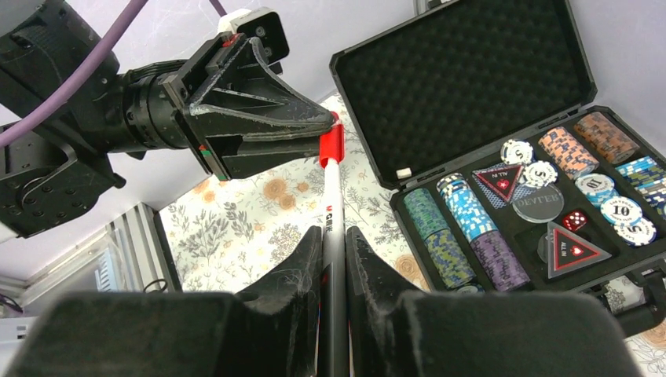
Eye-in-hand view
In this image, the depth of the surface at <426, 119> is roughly 49.8 cm.
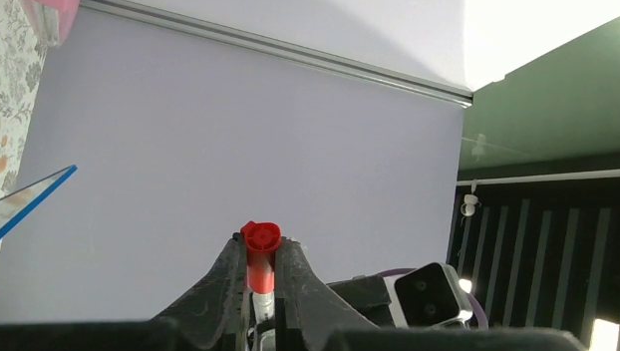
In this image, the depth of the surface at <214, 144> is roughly 92.9 cm.
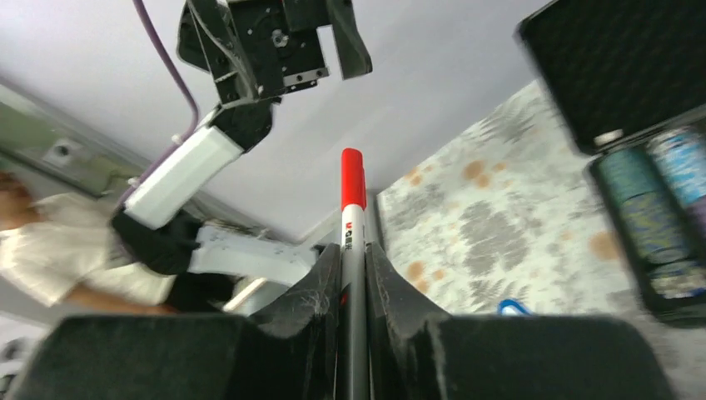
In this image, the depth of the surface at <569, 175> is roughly 53.4 cm.
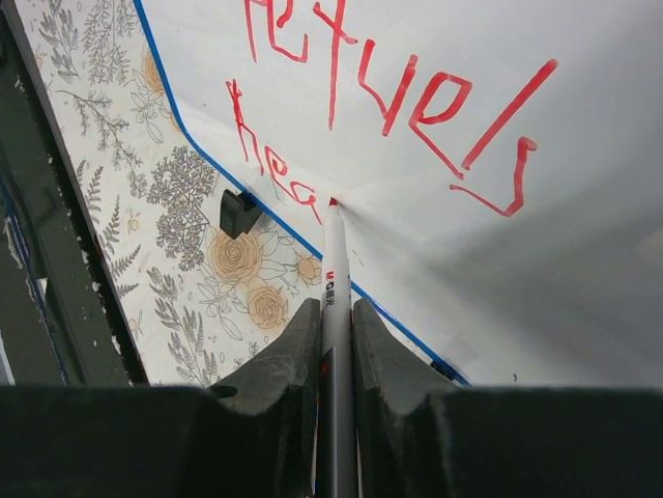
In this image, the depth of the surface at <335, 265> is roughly 15.7 cm.
